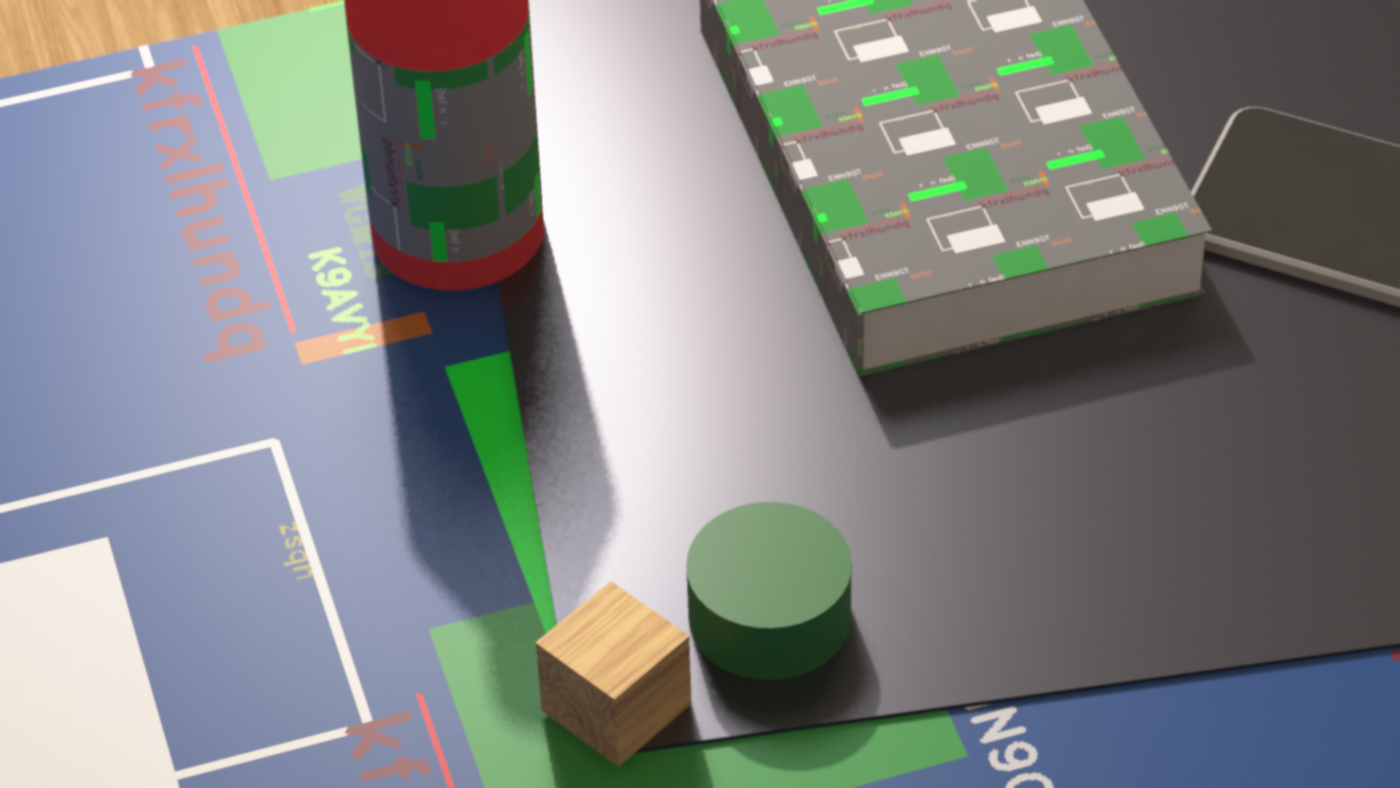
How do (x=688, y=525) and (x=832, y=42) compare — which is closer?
(x=688, y=525)

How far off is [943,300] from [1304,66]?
21.4 cm

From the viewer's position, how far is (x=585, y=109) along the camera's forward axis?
1.538 meters

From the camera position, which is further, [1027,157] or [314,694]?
[1027,157]

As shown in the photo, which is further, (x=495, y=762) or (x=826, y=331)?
(x=826, y=331)

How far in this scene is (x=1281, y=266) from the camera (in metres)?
1.466

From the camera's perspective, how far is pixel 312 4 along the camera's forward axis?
2746 mm

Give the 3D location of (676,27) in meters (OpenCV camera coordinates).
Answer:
(-0.009, -0.146, 1.570)

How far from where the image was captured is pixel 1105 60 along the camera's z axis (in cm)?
150.2

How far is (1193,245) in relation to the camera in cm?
144.5

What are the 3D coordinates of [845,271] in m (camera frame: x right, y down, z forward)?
(0.053, -0.044, 1.428)

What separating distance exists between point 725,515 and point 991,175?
0.188 m

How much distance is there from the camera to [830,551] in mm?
1345

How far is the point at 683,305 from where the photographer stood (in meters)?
1.465

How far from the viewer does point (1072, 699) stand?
133.7 cm

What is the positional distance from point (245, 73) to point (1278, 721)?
49.9cm

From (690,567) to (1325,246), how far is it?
0.290m
